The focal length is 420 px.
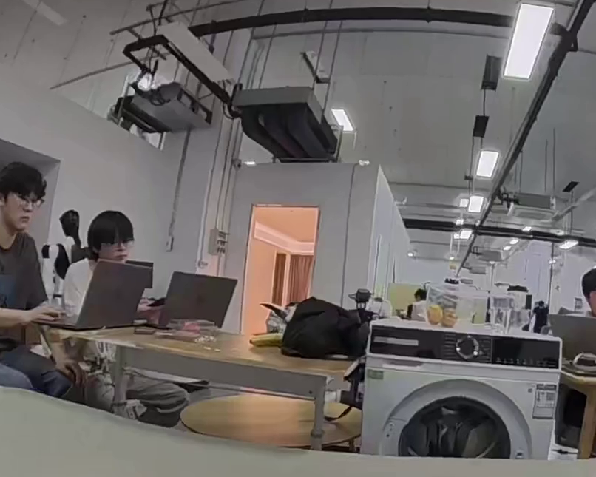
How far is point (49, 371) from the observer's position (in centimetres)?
146.5

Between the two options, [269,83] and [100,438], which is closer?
[100,438]

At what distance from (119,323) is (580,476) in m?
1.46

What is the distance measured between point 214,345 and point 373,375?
1.597ft

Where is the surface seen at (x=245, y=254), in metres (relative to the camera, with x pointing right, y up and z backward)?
(-0.835, -0.224, -6.705)

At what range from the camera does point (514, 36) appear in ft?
10.66

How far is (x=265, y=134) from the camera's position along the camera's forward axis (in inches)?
236.43

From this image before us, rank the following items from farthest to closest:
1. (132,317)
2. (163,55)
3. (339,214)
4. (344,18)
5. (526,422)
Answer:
1. (339,214)
2. (163,55)
3. (344,18)
4. (132,317)
5. (526,422)

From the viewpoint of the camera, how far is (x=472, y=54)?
594.2cm

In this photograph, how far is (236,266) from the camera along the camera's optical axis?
669.0cm

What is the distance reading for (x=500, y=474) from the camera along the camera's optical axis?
676mm

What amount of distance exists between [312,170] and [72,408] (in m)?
5.95

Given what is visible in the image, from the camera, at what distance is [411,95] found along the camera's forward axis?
7042 millimetres

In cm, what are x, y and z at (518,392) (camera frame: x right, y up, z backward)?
(62.6, -43.1, -102.6)

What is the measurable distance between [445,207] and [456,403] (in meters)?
6.95

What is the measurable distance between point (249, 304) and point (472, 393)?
579.8 cm

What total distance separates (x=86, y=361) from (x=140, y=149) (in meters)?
4.97

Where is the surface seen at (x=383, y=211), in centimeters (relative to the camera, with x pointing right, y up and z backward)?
(137.2, 45.2, -684.2)

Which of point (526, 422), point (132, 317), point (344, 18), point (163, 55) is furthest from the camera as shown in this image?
point (163, 55)

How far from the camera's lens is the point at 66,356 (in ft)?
5.25

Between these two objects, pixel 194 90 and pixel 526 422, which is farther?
pixel 194 90

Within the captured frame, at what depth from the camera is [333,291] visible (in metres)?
6.30

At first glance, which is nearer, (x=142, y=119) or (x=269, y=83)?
(x=142, y=119)
